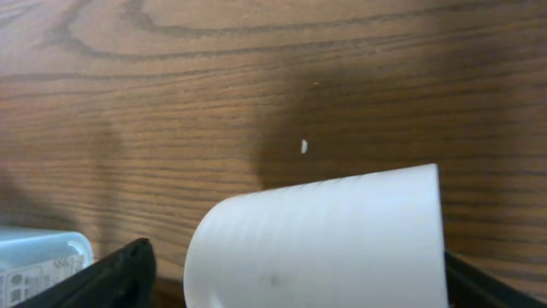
The forward offset of the white barcode sticker from the gripper's fingertips along the approach axis is 3.5 centimeters.
The left-right offset of the white barcode sticker with respect to the end effector is 13.7 centimeters left.
